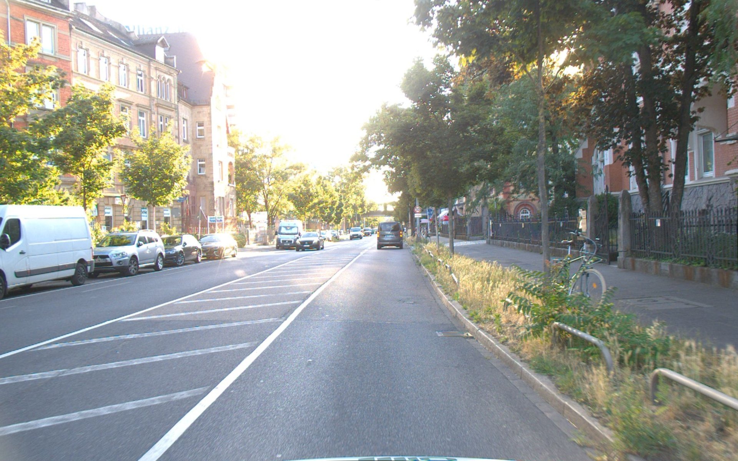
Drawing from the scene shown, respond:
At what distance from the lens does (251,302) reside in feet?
42.7

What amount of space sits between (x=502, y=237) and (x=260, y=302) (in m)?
25.0

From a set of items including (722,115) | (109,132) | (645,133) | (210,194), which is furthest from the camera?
(210,194)

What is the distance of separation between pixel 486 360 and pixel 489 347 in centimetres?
108

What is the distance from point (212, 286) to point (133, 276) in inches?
314

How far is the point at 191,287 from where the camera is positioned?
1695cm

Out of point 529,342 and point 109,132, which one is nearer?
point 529,342

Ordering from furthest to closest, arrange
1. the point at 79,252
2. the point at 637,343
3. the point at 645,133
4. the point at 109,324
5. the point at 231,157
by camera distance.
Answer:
the point at 231,157, the point at 79,252, the point at 645,133, the point at 109,324, the point at 637,343

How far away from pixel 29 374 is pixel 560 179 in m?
37.1

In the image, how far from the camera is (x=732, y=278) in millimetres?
11175

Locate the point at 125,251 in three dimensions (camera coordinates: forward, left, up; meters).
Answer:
(23.42, 9.40, -0.89)

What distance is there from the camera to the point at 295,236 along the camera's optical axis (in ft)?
184

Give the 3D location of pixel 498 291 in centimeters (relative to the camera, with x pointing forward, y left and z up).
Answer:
(1166, -232, -115)

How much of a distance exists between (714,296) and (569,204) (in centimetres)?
2778

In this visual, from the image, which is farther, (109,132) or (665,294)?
(109,132)

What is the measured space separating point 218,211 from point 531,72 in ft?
188

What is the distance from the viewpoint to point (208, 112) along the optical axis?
204 feet

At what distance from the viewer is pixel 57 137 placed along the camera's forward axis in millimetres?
20927

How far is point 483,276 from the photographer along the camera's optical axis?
47.6 ft

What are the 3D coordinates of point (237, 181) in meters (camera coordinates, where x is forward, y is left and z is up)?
(78.35, 17.32, 5.49)

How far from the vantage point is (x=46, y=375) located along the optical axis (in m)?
6.52

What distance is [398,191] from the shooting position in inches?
2168
